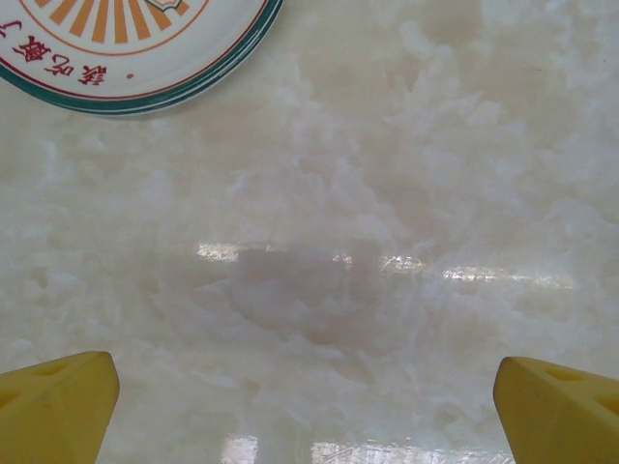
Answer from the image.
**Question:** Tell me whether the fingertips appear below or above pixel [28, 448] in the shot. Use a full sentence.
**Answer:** In the shot, the fingertips are above pixel [28, 448].

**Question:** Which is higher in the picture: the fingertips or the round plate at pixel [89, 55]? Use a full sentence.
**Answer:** The round plate at pixel [89, 55] is higher in the picture.

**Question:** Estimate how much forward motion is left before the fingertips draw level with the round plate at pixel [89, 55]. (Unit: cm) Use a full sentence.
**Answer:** The forward offset of the round plate at pixel [89, 55] from the gripper's fingertips along the gripper's axis is 17.2 cm.

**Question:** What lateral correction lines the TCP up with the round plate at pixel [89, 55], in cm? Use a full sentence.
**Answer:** Taken left-right from the claw, the round plate at pixel [89, 55] is located 12.6 cm to the left.

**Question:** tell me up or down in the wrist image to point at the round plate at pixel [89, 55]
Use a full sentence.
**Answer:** In the wrist camera image, pointing straight at the round plate at pixel [89, 55] requires the gripper to move up.

